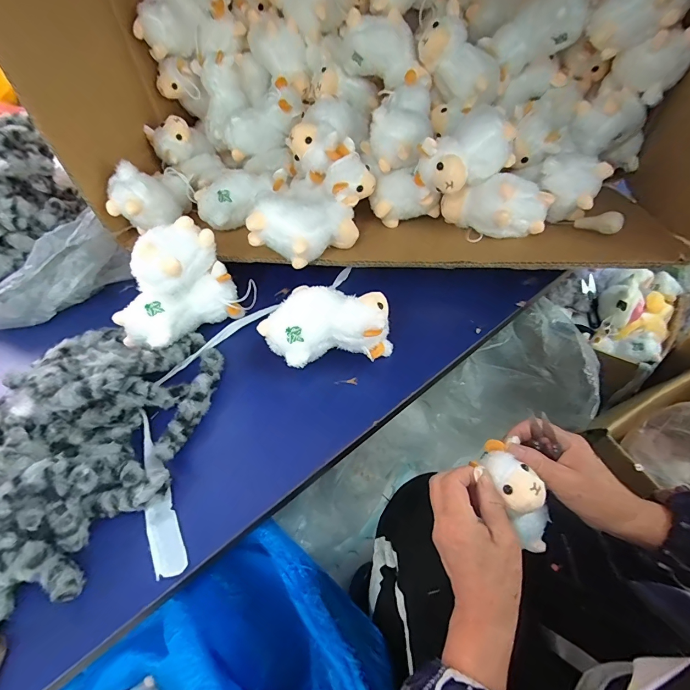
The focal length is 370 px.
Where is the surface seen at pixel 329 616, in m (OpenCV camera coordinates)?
(-0.019, 0.334, 0.452)

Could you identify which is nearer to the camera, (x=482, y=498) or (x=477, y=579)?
(x=477, y=579)

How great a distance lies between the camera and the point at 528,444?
14.19 inches

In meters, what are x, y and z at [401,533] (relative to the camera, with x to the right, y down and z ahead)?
(0.069, 0.230, 0.449)

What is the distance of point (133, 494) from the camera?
0.302 m

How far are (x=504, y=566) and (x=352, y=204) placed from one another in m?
0.385

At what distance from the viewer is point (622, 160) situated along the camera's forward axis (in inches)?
20.07

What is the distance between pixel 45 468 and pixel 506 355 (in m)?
0.785

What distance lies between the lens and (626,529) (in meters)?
0.313

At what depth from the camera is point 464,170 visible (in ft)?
1.305

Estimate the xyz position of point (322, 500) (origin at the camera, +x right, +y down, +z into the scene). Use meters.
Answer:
(-0.042, 0.294, 0.695)

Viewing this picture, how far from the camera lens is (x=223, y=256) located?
46.7cm

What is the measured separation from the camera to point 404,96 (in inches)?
17.73

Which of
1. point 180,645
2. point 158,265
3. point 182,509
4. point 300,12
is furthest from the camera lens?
point 300,12

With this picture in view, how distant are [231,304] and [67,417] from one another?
18.8 cm

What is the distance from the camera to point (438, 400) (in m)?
0.755

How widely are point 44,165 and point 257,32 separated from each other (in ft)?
1.104

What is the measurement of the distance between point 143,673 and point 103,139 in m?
0.785

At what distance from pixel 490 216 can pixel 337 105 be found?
0.225 m

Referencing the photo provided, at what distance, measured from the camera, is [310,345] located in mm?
365

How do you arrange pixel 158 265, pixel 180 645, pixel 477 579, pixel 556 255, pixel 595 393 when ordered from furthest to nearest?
pixel 595 393
pixel 180 645
pixel 556 255
pixel 158 265
pixel 477 579

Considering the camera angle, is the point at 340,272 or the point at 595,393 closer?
the point at 340,272

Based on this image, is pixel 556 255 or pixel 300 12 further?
pixel 300 12
